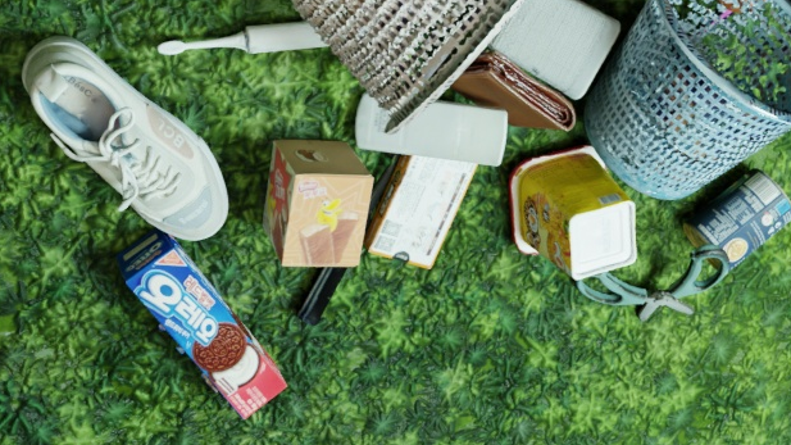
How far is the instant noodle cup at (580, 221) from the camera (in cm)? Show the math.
Edge pixels: (577, 147), (577, 280)
True span across the line of sight ≈ 14.0 cm
Span in pixels = 280 − 147 = 133 px
Focal length ≈ 1180 px
Depth = focal length × true span ÷ span in pixels = 1180 × 14.0 ÷ 133 = 124.2 cm
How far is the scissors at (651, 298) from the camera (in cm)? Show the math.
Edge pixels: (584, 296), (727, 258)
True span across the line of sight ≈ 16.7 cm
Span in pixels = √((727 − 584)² + (296 − 258)²) = 148 px
Depth = focal length × true span ÷ span in pixels = 1180 × 16.7 ÷ 148 = 133.1 cm
